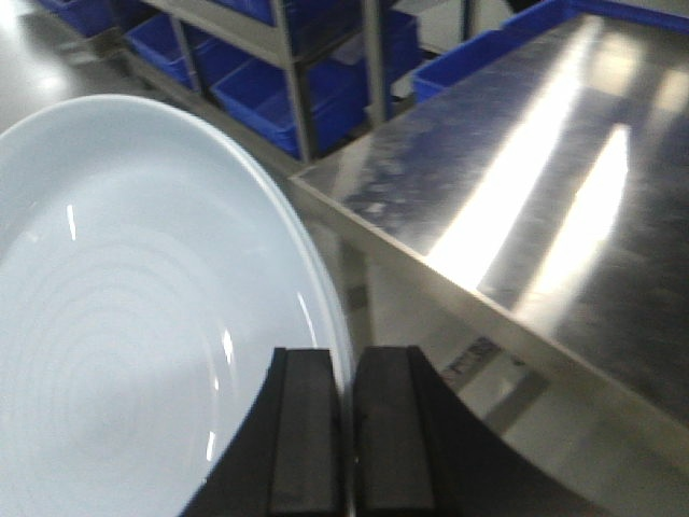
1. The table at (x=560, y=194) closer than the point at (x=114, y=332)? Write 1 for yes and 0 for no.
0
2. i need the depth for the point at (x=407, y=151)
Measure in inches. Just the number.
23.7
